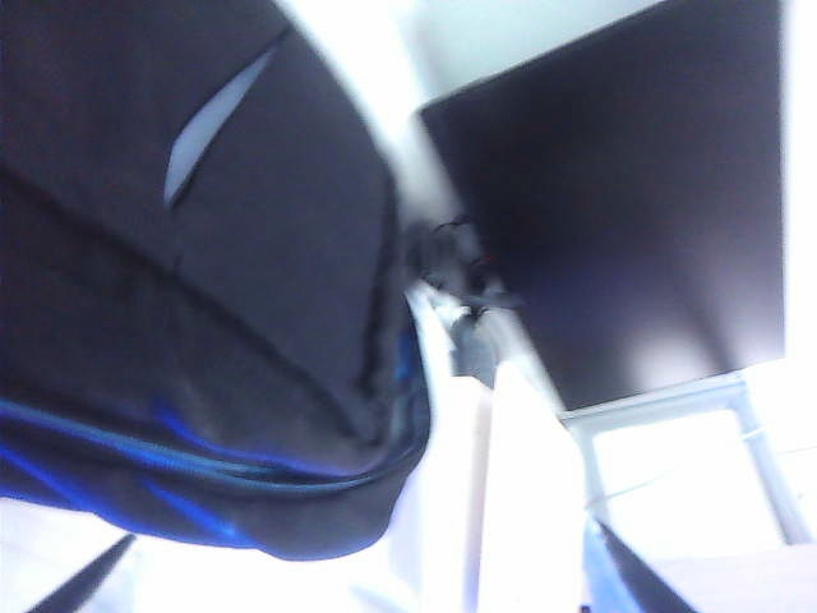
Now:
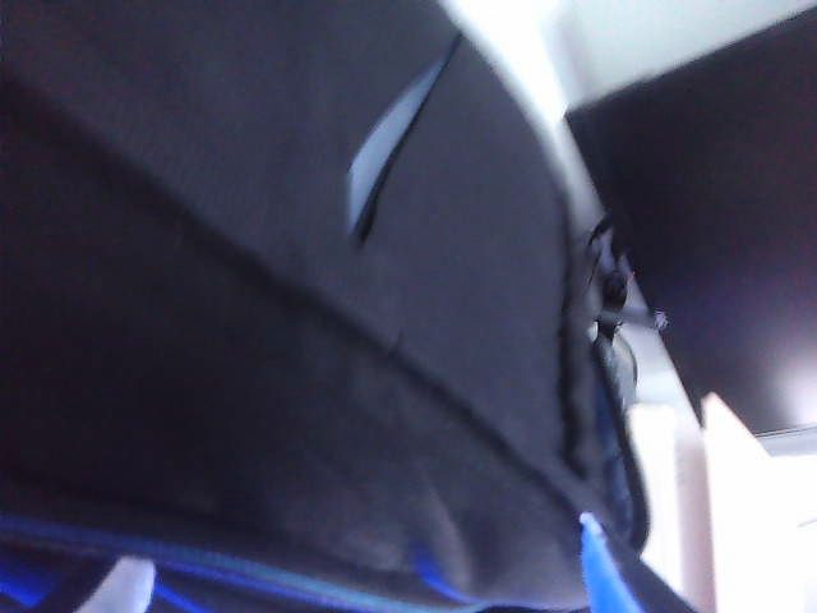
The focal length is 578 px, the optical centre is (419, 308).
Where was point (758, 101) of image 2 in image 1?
[578, 105]
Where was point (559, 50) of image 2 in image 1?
[417, 50]
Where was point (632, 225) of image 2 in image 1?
[483, 213]
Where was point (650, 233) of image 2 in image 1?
[499, 220]
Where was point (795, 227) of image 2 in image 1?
[618, 218]
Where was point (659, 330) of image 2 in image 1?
[514, 310]
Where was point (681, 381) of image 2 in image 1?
[536, 357]
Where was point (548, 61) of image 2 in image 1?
[407, 60]
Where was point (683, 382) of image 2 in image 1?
[538, 358]
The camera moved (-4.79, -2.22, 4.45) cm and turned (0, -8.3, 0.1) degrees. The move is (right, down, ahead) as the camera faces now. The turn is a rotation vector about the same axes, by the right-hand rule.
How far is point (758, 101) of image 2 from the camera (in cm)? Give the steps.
Match in image 1: (578, 105)
Lens distortion: small
With the camera's turn undone = (578, 105) rotated by (0, 8.3, -0.1) degrees = (672, 94)
Parallax in x = 672 - 758 = -86 px
Pixels from centre = 672 - 419 = 253 px
Depth = (focal length * move right - pixels from centre * move ahead) / parallax = (578 * (-4.79) - 253 * 4.45) / (-86) = (-2768.62 - 1125.85) / (-86) = -3894.47 / (-86) = 45.3 cm
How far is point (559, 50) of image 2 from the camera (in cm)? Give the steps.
Match in image 1: (417, 50)
Lens distortion: small
With the camera's turn undone = (417, 50) rotated by (0, 8.3, -0.1) degrees = (501, 47)
Parallax in x = 501 - 559 = -58 px
Pixels from centre = 501 - 419 = 82 px
Depth = (focal length * move right - pixels from centre * move ahead) / parallax = (578 * (-4.79) - 82 * 4.45) / (-58) = (-2768.62 - 364.9) / (-58) = -3133.52 / (-58) = 54.0 cm
